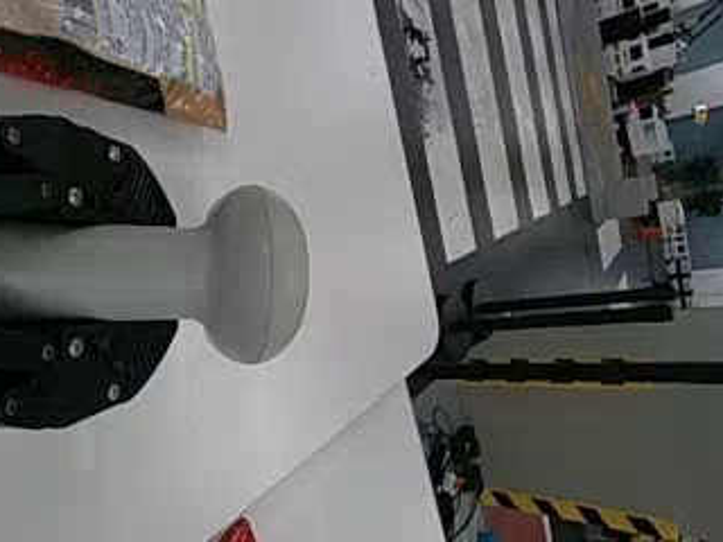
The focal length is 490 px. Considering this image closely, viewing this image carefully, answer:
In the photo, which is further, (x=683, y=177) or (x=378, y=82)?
(x=683, y=177)

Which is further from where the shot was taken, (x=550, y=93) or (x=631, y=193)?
(x=631, y=193)

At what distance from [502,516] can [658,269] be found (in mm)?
11168

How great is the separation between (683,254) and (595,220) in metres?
7.814

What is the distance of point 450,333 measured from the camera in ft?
7.594

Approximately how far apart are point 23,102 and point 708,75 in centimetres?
1445.5

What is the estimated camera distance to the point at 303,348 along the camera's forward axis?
39.5 cm

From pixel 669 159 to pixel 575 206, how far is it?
8.864 m

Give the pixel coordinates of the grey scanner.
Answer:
(254, 274)

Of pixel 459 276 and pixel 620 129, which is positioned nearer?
pixel 459 276

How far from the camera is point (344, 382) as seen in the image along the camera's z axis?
43.7 cm

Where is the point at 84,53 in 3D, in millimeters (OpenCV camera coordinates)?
(-135, -107, 229)

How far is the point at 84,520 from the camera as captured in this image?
0.797ft

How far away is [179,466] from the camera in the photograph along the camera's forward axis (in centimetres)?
29.2

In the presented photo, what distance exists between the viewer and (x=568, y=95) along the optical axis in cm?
555.9

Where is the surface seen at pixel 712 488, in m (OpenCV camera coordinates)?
(1.283, 0.800, 1.880)

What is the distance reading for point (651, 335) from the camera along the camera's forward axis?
7.064ft

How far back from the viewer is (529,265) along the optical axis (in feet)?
11.869
